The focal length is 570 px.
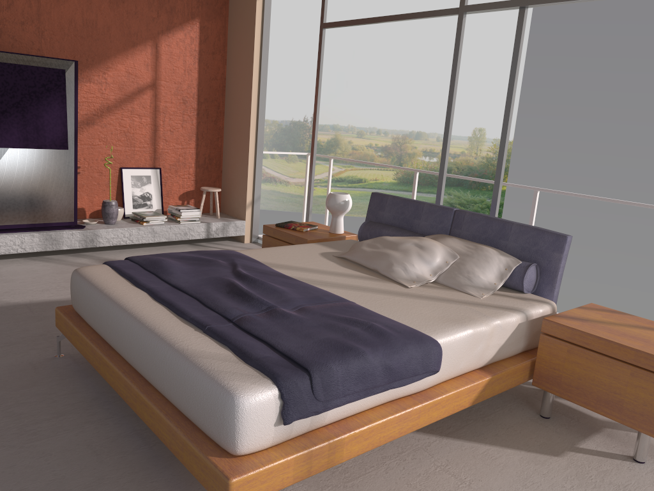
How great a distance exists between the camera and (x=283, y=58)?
22437mm

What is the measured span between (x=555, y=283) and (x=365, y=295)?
1210 mm

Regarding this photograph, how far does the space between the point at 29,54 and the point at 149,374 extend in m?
4.31

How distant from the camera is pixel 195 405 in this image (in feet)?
6.90

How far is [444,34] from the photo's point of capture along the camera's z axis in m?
22.3

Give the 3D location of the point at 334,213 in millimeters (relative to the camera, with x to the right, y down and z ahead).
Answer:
(62, -266, 4758)

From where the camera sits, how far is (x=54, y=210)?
536cm

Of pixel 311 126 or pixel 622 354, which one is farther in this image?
pixel 311 126

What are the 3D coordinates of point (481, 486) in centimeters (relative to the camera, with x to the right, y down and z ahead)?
(67, 105, 246)

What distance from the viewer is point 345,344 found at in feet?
7.60

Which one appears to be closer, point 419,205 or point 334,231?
point 419,205

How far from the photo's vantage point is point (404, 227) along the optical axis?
14.2 feet

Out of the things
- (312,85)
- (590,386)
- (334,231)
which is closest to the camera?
(590,386)

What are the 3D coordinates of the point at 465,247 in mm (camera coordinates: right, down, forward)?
(893, 10, 3642)

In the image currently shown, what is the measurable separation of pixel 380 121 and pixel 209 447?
21898 millimetres

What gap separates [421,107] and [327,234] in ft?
63.6

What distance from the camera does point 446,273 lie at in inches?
137

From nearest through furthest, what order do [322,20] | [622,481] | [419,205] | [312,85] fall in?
[622,481]
[419,205]
[322,20]
[312,85]

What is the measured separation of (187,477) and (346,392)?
0.78m

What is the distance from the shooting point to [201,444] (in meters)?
2.06

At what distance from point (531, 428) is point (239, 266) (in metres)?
1.84

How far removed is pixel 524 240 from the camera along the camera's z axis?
3.59 meters

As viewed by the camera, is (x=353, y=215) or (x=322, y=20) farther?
(x=353, y=215)
